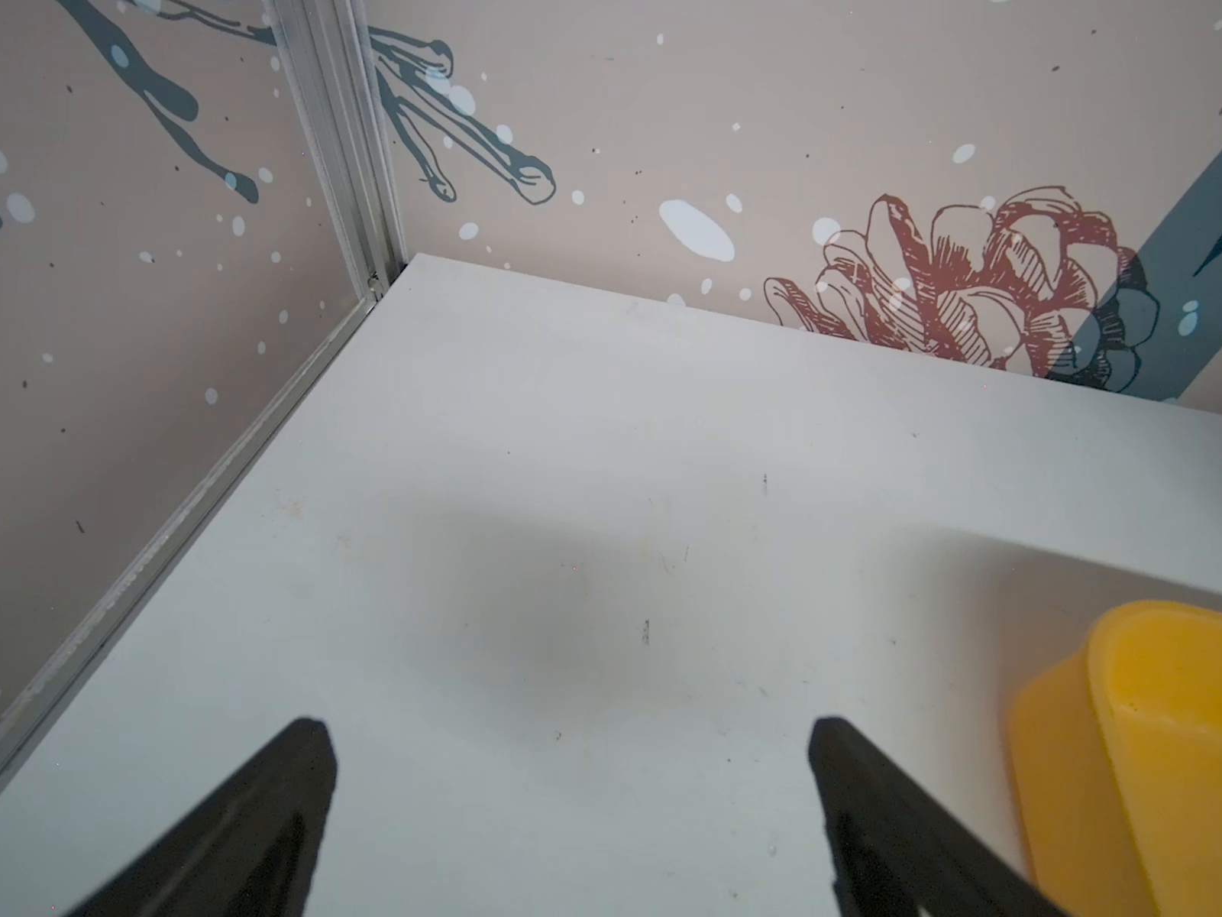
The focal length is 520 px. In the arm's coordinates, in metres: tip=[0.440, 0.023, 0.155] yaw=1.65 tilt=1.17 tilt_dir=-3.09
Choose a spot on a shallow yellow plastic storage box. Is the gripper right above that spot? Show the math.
Shallow yellow plastic storage box: pixel (1166, 730)
Spot straight below the gripper: (551, 830)
Error right in the image ≈ 0.272 m
Error up in the image ≈ 0.036 m
Image right, in the arm's axes = (cos(yaw), sin(yaw)) = (cos(1.65), sin(1.65)) = (-0.079, 0.997)
Image up, in the arm's axes = (-sin(yaw), cos(yaw)) = (-0.997, -0.079)
Move = error right × image right + error up × image up = 0.272 × (-0.079, 0.997) + 0.036 × (-0.997, -0.079) = (-0.057, 0.268) m
New position = tip + move = (0.440, 0.023) + (-0.057, 0.268) = (0.383, 0.291) m
Length of the move = √((-0.057)² + 0.268²) = 0.274 m
Lined up (within 0.02 m)? 0.274 ≥ 0.02, so no
